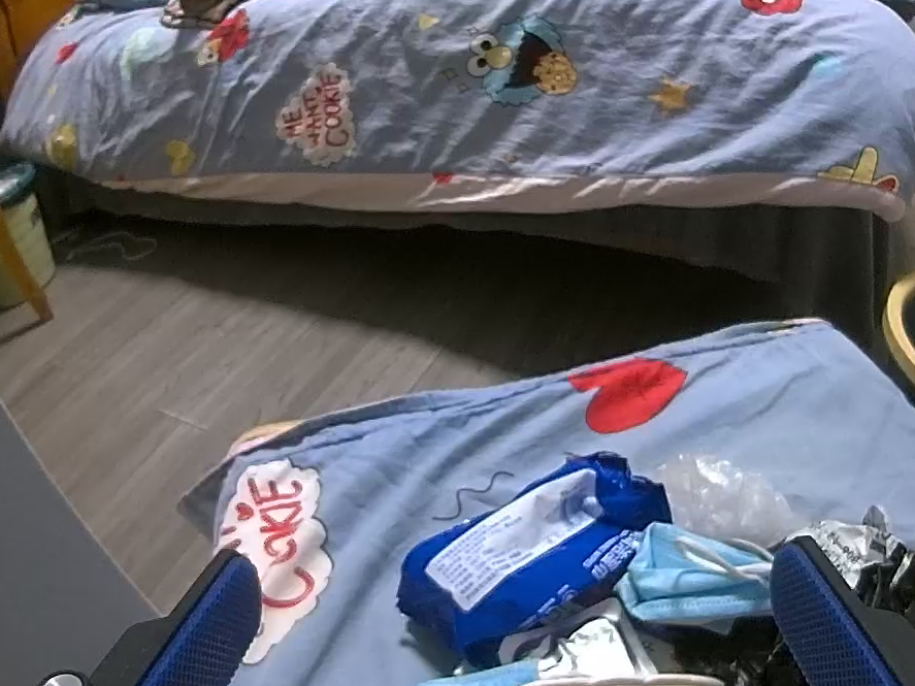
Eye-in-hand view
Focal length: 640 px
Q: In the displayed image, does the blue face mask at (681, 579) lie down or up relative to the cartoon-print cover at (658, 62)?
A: down
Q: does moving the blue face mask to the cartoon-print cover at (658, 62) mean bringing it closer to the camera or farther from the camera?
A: farther
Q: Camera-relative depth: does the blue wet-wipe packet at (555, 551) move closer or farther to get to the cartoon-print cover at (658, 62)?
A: farther
